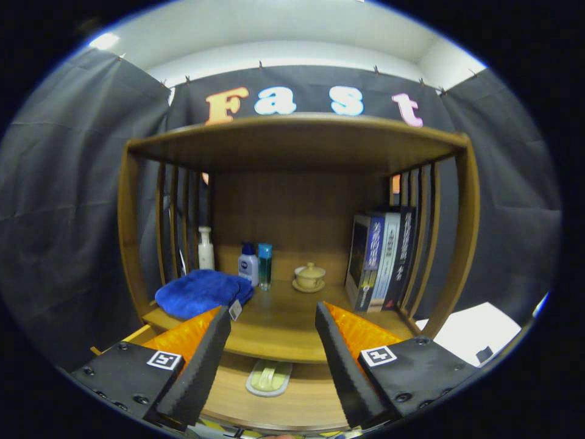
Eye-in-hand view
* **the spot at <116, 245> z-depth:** 71.5 cm
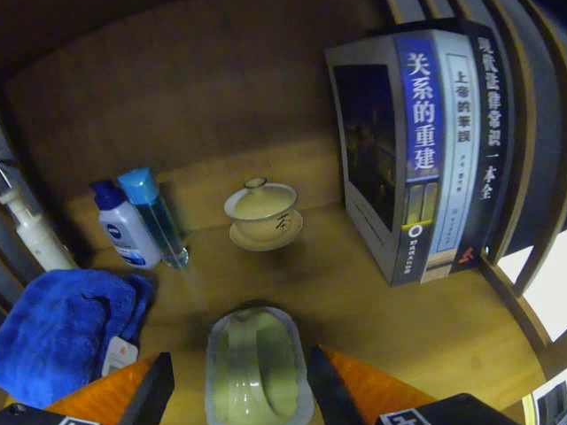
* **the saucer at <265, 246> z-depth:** 34.1 cm
